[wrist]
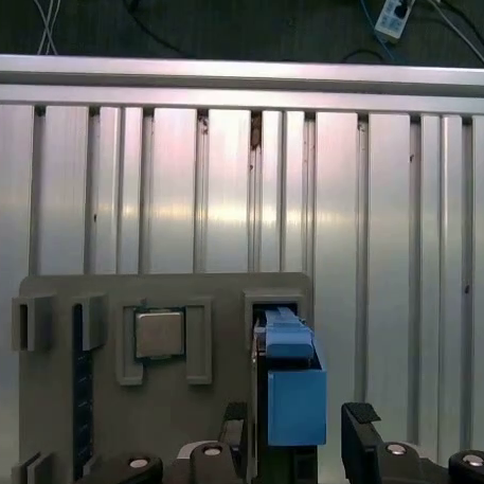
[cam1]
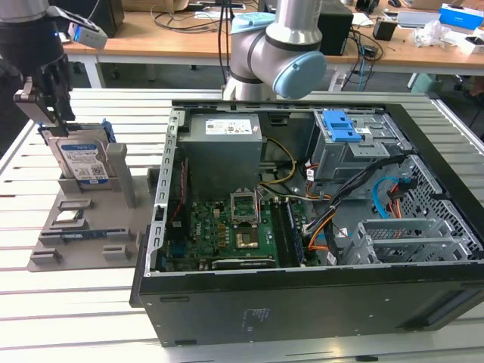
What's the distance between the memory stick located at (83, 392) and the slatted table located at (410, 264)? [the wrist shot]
9.8 inches.
